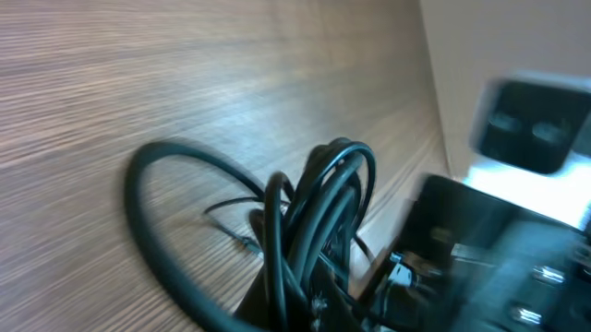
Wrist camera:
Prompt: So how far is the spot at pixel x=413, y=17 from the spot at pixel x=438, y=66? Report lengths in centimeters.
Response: 15.2 cm

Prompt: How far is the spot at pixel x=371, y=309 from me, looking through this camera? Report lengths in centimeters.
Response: 45.5 cm

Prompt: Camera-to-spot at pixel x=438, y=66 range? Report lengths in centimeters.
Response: 77.9 cm

